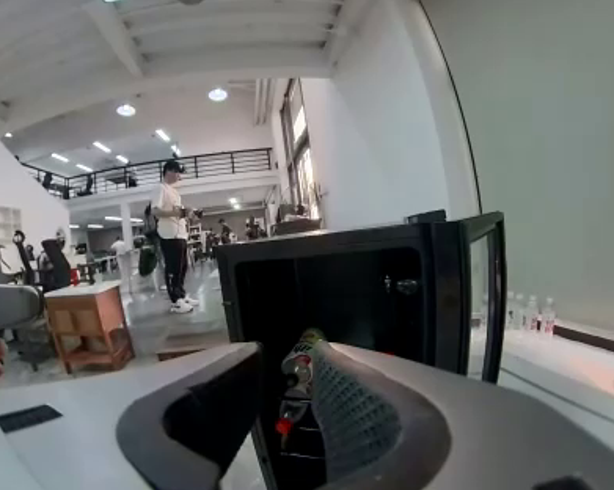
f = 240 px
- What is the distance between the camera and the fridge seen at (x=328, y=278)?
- The fridge seen at (x=328, y=278) sits about 0.73 meters away.
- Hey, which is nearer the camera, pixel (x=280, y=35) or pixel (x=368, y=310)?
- Pixel (x=368, y=310) is closer to the camera.
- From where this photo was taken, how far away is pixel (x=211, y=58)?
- 1.94 meters from the camera.
